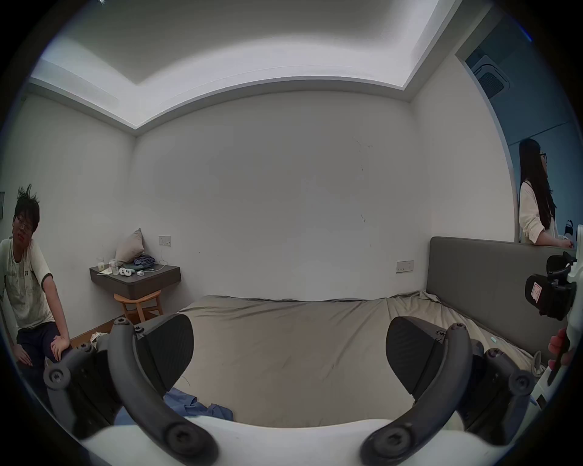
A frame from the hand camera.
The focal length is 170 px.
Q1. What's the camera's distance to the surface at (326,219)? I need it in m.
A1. Roughly 1.27 meters

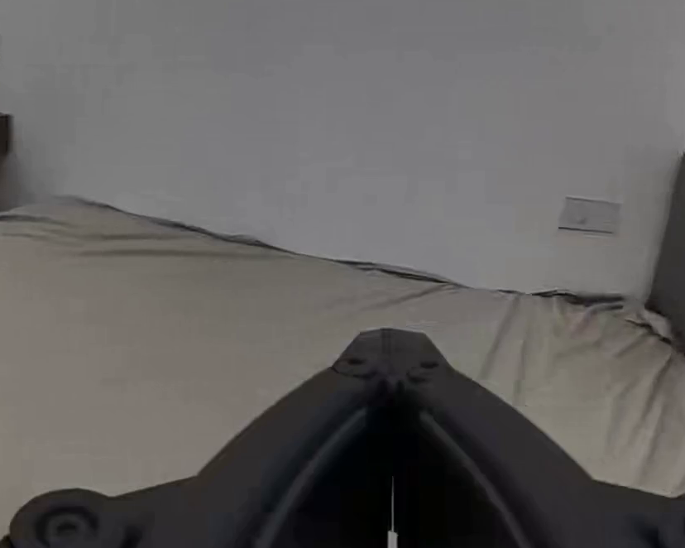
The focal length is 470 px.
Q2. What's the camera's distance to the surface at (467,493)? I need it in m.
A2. Roughly 0.07 meters

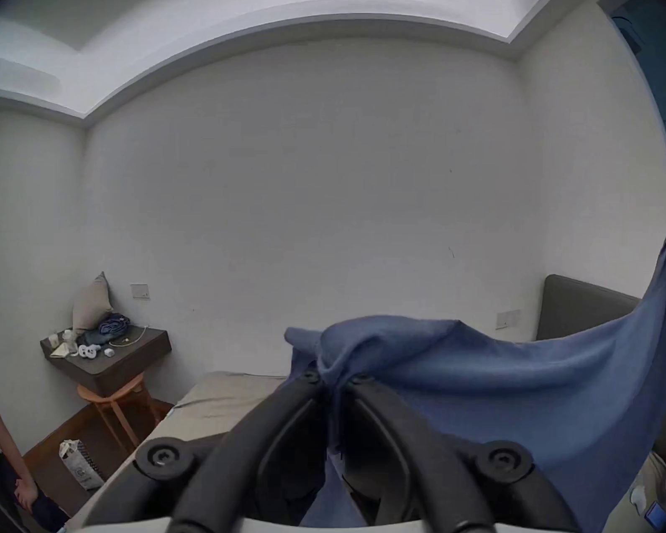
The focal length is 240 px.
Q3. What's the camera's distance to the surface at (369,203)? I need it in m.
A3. Roughly 1.03 meters

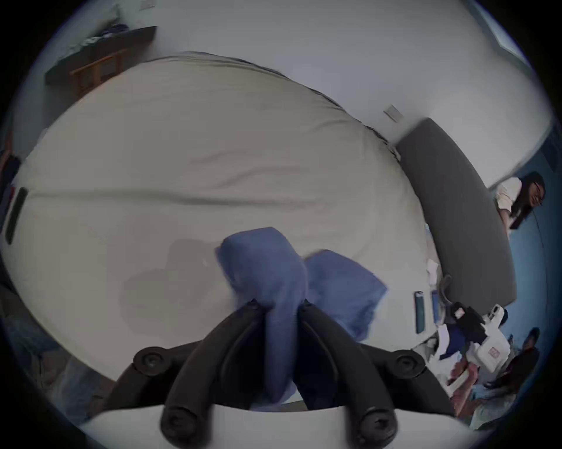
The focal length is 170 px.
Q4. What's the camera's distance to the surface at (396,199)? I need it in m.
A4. Roughly 0.66 meters

